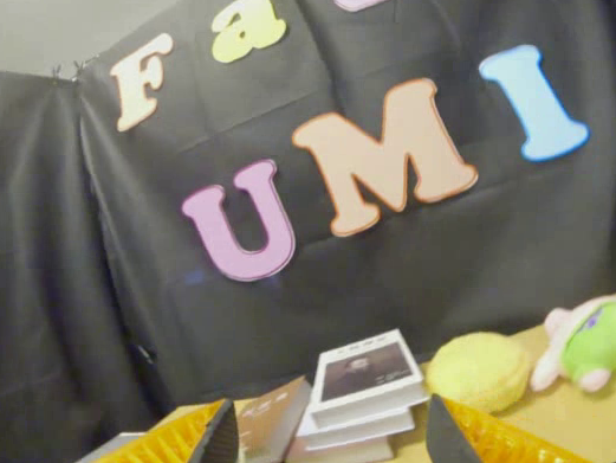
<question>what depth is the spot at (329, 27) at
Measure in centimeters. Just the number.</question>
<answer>98.0</answer>
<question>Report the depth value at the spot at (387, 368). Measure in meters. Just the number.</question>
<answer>0.554</answer>
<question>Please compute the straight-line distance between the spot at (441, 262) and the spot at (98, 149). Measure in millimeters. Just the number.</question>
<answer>1216</answer>
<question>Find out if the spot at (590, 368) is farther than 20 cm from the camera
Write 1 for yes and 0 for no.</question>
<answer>1</answer>
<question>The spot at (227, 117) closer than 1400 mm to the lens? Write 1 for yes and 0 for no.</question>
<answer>1</answer>
